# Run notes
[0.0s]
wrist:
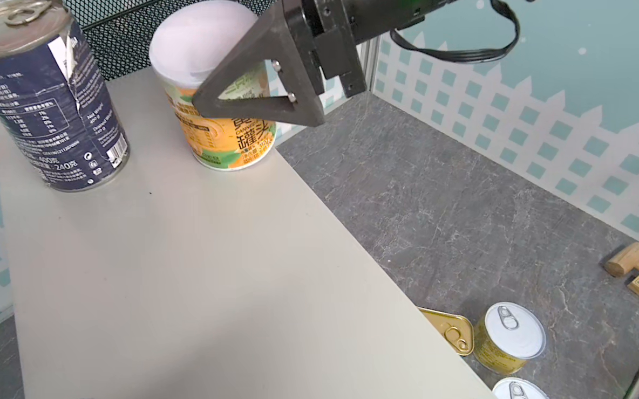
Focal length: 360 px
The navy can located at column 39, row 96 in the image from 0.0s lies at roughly 0.21 m from the camera.
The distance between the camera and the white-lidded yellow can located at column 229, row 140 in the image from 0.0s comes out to 0.26 m.
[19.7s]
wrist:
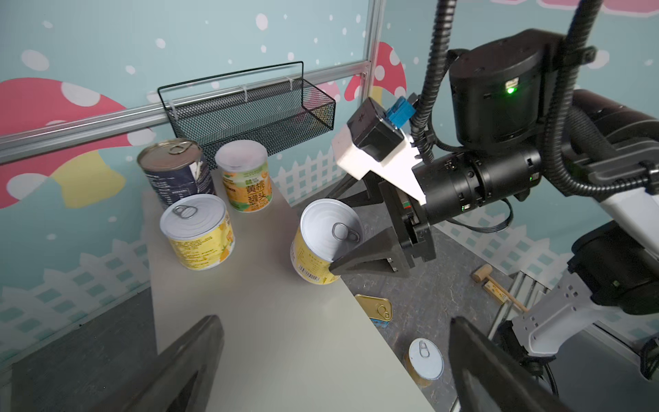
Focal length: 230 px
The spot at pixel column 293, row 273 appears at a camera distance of 0.31 m.
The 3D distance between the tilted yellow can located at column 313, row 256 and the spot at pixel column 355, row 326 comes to 0.10 m.
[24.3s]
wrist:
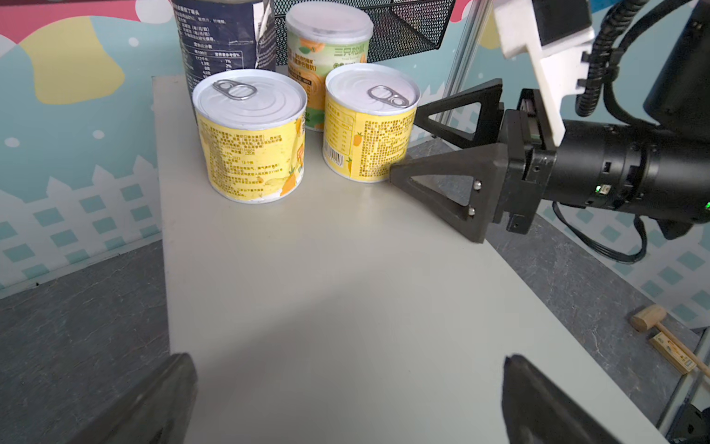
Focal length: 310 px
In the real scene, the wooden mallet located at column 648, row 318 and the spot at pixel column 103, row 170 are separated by 1.02 m, point to point.
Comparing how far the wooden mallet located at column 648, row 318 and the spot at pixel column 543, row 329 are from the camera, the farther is the wooden mallet located at column 648, row 318.
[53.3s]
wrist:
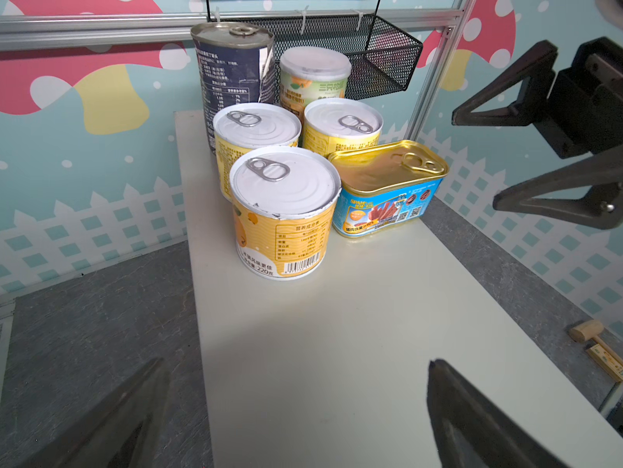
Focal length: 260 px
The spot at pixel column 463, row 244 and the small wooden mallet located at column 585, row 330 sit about 0.28 m from each other.
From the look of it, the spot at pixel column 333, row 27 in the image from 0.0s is 0.19 m from the camera.
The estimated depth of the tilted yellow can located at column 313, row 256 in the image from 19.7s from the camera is 0.24 m.
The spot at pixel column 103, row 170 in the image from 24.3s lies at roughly 0.51 m from the camera.
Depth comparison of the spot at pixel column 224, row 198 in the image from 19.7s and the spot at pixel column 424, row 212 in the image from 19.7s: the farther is the spot at pixel column 224, row 198 in the image from 19.7s.
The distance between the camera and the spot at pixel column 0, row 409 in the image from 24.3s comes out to 0.42 m.
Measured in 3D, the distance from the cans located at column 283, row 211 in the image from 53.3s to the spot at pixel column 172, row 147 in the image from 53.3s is 0.49 m.
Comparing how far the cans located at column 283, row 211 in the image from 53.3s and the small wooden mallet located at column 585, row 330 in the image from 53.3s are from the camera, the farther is the small wooden mallet.
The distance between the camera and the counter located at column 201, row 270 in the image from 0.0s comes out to 0.23 m.
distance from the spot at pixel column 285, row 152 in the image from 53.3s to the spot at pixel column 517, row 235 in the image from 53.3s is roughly 0.83 m
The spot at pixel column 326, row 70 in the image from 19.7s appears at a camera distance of 0.73 m.
